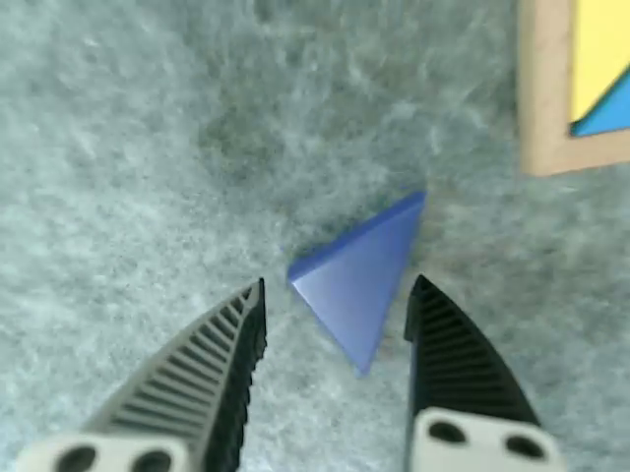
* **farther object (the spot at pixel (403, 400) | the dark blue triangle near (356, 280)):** The spot at pixel (403, 400).
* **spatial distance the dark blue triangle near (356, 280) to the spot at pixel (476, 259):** 3.9 cm.
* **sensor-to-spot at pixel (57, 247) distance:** 13.4 cm.
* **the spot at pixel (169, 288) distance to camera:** 14.1 cm.
